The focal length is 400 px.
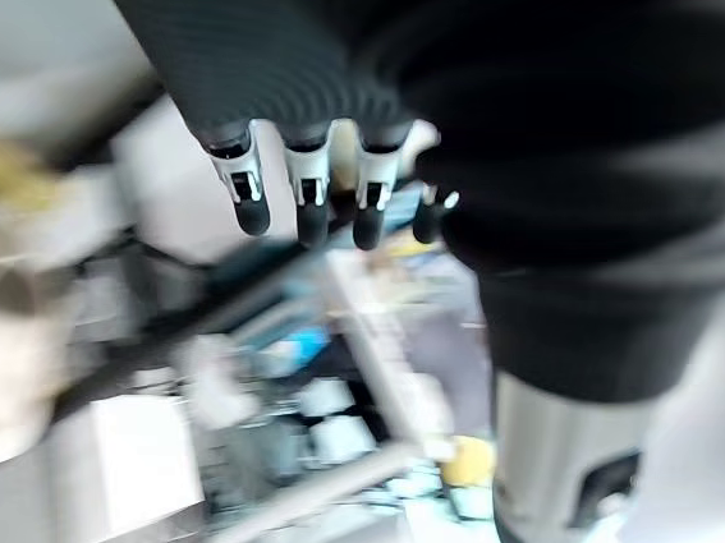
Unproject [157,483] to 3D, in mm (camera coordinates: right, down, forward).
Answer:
(-402, 418, 761)

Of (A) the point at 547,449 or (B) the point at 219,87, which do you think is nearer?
(B) the point at 219,87

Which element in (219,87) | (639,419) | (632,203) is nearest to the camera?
(632,203)

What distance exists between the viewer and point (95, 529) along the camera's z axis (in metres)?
0.72

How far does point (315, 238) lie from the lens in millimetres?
228

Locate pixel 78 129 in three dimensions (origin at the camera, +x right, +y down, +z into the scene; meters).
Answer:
(-0.289, -0.143, 0.426)

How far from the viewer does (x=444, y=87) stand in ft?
0.17

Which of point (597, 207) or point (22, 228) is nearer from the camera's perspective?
point (597, 207)

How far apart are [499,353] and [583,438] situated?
36 mm

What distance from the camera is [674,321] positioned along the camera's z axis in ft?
0.19

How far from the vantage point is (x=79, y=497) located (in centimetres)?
75.2

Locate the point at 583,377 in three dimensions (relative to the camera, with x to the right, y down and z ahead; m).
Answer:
(0.053, 0.026, 0.093)

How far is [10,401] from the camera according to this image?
328 millimetres

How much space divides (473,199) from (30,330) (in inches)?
17.75

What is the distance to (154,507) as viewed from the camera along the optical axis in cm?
72.1

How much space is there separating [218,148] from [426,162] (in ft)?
0.28

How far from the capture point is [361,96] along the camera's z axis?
0.09 m

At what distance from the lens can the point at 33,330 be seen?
0.38 meters

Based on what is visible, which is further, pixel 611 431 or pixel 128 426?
pixel 128 426

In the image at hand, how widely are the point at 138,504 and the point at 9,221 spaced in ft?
1.85

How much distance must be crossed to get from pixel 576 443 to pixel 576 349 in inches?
1.60

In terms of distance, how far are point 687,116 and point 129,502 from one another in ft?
3.07

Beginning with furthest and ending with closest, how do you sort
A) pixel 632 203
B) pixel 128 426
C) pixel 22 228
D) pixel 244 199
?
pixel 128 426 → pixel 22 228 → pixel 244 199 → pixel 632 203
